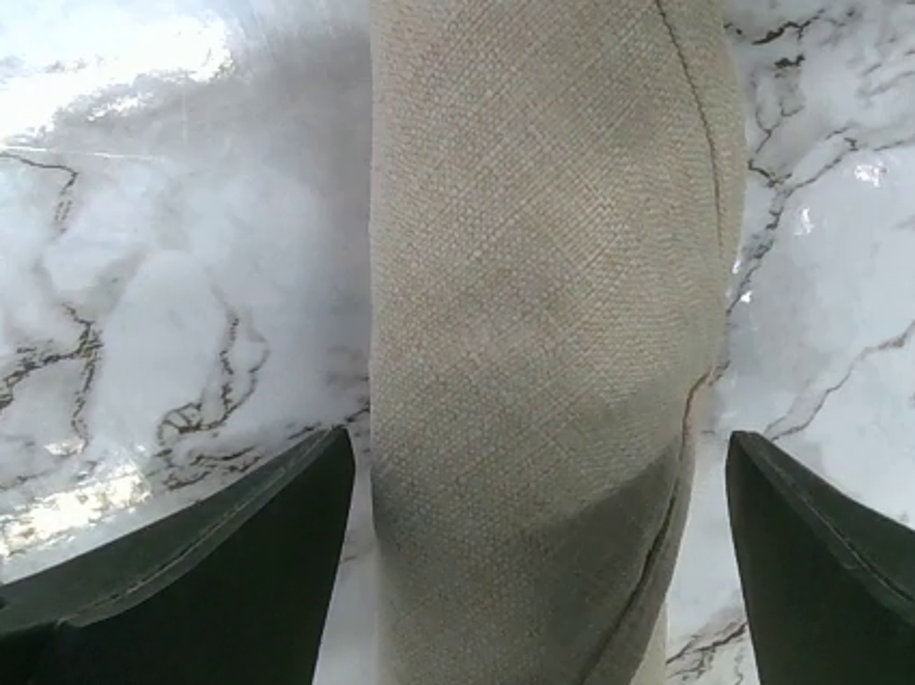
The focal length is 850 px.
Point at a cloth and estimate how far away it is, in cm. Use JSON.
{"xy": [560, 162], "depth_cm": 11.3}
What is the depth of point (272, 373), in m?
0.16
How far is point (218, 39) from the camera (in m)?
0.14
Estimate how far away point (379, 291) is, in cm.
12.9
